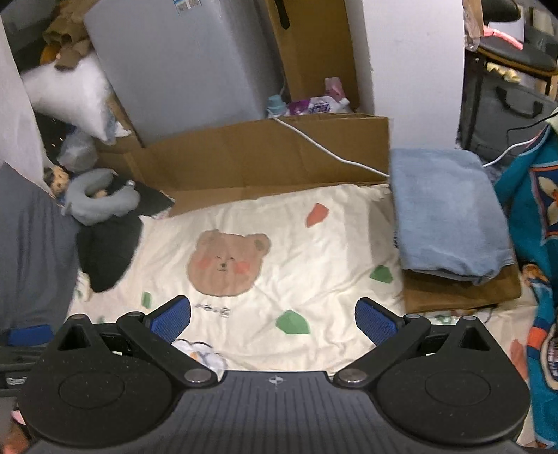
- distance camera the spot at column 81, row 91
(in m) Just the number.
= 0.611
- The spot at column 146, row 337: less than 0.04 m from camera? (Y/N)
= N
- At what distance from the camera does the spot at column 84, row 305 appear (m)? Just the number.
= 0.678
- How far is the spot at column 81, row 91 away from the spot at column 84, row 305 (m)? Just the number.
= 0.723
